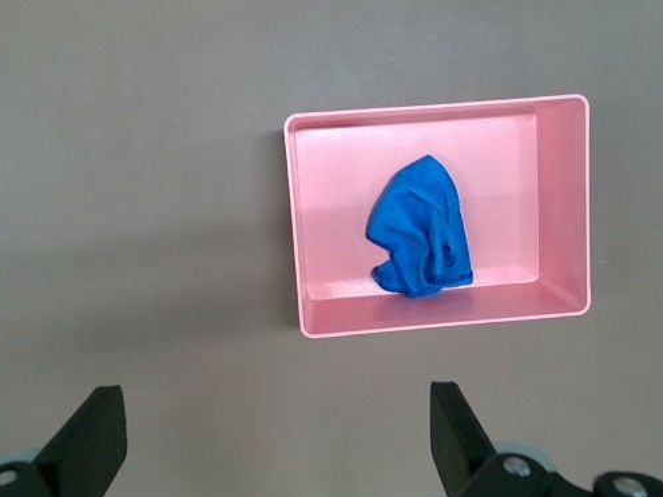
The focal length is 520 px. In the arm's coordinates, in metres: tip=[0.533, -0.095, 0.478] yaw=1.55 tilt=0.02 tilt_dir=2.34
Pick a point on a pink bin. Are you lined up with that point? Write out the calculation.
Pink bin: at (436, 321)
Going straight down, the gripper lands at: (294, 221)
Offset right in the image ≈ 0.155 m
Offset up in the image ≈ -0.116 m
Image right, in the arm's axes = (cos(yaw), sin(yaw)) = (cos(1.55), sin(1.55)) = (0.021, 1.000)
Image up, in the arm's axes = (-sin(yaw), cos(yaw)) = (-1.000, 0.021)
Move = offset right × image right + offset up × image up = 0.155 × (0.021, 1.000) + (-0.116) × (-1.000, 0.021) = (0.119, 0.153) m
New position = tip + move = (0.533, -0.095) + (0.119, 0.153) = (0.652, 0.058) m
Distance to move = √(0.119² + 0.153²) = 0.194 m
Lined up (within 0.02 m)? 0.194 ≥ 0.02, so no
